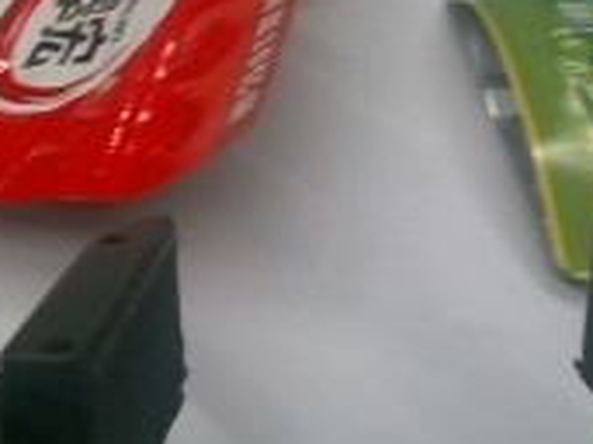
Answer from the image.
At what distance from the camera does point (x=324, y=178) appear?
about 20.9 cm

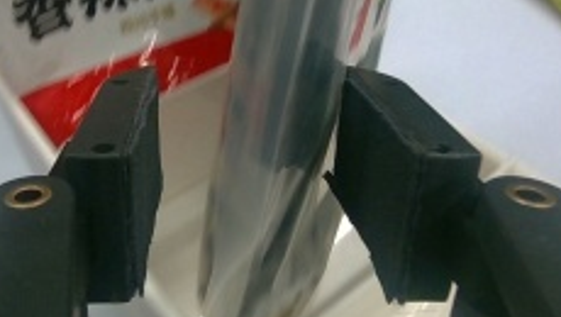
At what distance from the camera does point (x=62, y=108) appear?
about 22.1 cm

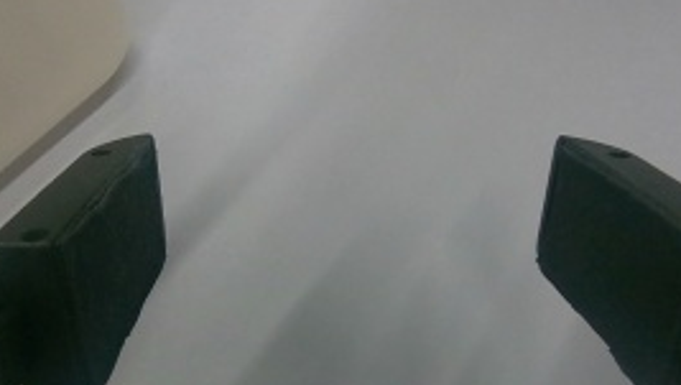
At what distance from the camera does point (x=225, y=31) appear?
about 18.5 cm

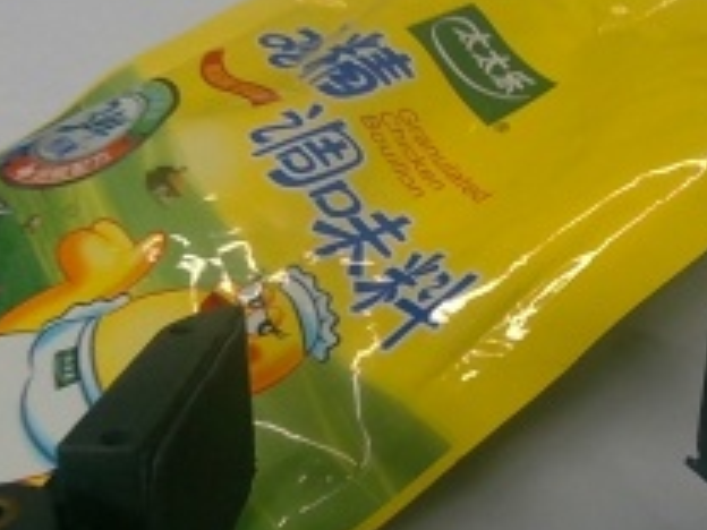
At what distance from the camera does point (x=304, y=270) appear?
about 13.1 cm

